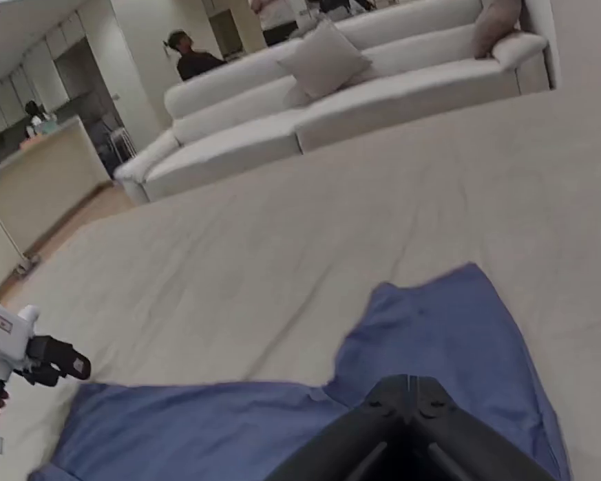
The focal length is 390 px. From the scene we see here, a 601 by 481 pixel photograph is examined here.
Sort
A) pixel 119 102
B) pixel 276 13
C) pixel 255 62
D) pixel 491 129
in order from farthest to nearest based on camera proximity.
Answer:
pixel 119 102, pixel 276 13, pixel 255 62, pixel 491 129

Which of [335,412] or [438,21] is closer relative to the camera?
[335,412]

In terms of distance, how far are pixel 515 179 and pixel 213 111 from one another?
245.3 centimetres

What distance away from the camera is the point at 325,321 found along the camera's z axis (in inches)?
19.32

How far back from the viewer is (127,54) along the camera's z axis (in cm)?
455.3

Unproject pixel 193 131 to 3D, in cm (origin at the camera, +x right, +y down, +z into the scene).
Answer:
(-80.3, -76.7, 275.1)

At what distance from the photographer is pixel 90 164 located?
14.724 ft

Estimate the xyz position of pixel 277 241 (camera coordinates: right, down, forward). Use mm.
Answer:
(-42, 3, 718)

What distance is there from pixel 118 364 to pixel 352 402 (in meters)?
0.422

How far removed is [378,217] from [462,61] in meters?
1.691

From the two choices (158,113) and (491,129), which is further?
(158,113)

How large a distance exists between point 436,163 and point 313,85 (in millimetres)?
1675

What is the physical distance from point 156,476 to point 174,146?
2.703 metres

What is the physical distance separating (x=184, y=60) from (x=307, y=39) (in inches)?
82.20

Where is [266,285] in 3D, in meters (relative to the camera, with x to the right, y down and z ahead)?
(-0.054, 0.069, 0.613)

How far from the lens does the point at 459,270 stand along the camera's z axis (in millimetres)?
448

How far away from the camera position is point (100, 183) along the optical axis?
15.094 feet

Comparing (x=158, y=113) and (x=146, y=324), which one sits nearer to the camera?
(x=146, y=324)

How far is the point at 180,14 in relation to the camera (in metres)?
5.651

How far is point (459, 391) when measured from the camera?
0.327 meters

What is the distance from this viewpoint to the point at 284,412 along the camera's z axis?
0.404 metres

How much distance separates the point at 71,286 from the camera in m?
1.002

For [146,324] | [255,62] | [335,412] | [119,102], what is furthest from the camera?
[119,102]
